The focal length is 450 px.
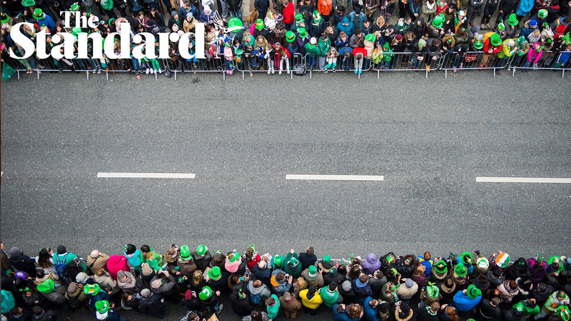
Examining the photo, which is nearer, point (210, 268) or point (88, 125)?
point (210, 268)

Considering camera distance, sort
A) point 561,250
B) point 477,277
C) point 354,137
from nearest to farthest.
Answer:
point 477,277
point 561,250
point 354,137

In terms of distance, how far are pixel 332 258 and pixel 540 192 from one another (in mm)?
5158

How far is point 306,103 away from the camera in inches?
485

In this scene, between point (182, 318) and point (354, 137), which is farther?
point (354, 137)

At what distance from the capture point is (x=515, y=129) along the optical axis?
11570 millimetres

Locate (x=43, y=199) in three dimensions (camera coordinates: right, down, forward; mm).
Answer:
(-5684, 926, 10578)

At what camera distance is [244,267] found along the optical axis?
859 centimetres

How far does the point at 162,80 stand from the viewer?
12.9m

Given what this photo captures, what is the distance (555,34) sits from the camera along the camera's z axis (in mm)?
12414

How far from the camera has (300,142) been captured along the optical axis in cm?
1152

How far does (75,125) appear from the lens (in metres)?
11.8

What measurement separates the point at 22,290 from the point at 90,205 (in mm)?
2623

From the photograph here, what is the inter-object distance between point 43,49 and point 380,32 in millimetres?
9454

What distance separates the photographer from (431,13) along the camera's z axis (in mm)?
13828

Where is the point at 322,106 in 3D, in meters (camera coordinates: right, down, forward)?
(1.00, -1.47, 12.23)

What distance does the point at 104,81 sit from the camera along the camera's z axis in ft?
42.1

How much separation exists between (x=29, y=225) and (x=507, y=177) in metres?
11.2

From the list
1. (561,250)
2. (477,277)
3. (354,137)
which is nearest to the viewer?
(477,277)

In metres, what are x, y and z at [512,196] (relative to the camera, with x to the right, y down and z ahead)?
(5.24, 0.83, 10.43)

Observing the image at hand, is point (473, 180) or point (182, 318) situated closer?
point (182, 318)

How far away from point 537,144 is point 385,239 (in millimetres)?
4811

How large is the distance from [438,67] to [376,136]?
3189 mm
